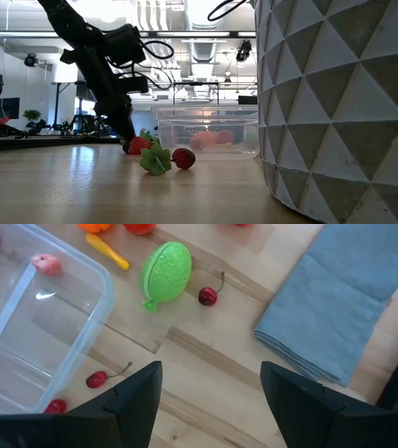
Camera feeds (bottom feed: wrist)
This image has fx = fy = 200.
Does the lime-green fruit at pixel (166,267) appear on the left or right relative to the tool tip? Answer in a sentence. The lateral correction needed for the lime-green fruit at pixel (166,267) is to the left.
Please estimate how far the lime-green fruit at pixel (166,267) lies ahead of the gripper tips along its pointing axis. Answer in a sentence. The fingertips would come level with the lime-green fruit at pixel (166,267) after a forward move of 5.1in.
